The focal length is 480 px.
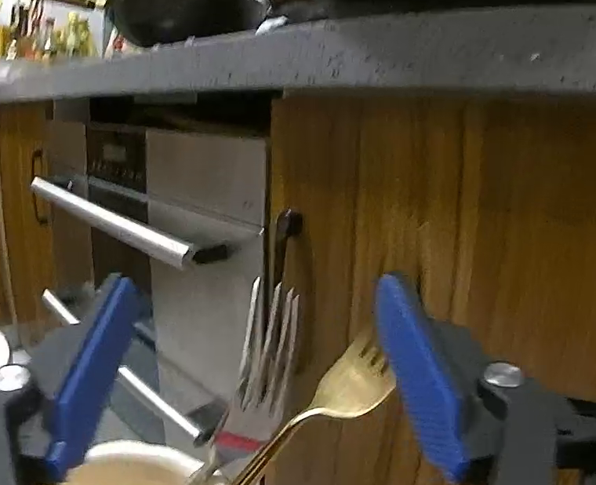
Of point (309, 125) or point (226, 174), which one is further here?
point (226, 174)

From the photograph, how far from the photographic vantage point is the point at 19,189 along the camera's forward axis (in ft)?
3.21

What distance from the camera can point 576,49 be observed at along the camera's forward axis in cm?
19.3

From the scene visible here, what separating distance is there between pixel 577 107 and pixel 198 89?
304mm

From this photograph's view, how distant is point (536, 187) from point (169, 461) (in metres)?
0.23

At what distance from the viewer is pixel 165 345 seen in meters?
0.58

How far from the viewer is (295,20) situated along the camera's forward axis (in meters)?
0.63

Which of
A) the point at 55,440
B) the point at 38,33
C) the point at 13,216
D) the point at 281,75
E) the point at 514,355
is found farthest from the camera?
the point at 38,33

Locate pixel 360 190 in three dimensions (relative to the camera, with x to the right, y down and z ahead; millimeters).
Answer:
(44, -36, 336)

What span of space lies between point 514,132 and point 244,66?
20.8 cm

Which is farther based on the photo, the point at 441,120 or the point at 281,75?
the point at 281,75

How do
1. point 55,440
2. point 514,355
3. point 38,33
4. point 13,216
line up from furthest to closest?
point 38,33 → point 13,216 → point 514,355 → point 55,440

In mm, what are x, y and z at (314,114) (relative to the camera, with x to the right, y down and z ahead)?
(13, -95, 351)

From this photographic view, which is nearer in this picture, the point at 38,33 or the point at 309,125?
the point at 309,125

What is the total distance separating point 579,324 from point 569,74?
0.14 metres

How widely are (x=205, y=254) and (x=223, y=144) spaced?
4.01 inches

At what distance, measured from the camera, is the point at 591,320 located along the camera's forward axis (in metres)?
0.24

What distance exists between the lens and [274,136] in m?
0.39

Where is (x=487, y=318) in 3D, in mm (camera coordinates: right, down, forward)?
(119, 51, 287)

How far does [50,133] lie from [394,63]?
70.9 cm

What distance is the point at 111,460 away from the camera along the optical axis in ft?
0.50

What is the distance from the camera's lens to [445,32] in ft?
0.78

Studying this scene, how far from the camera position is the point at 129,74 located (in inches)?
18.67
